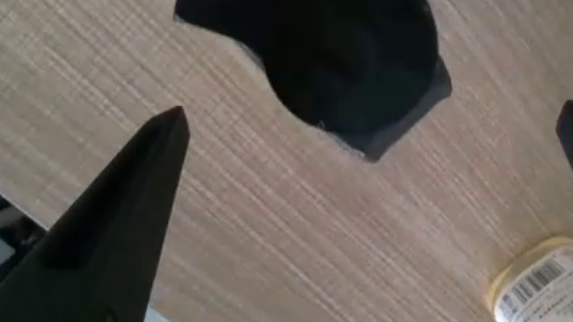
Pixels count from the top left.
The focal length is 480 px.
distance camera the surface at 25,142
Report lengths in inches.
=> 8.8 in
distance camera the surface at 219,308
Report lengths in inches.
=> 9.6 in
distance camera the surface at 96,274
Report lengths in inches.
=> 3.0 in
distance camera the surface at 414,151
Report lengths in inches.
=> 8.7 in
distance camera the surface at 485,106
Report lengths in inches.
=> 8.5 in
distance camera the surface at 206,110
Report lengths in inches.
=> 8.6 in
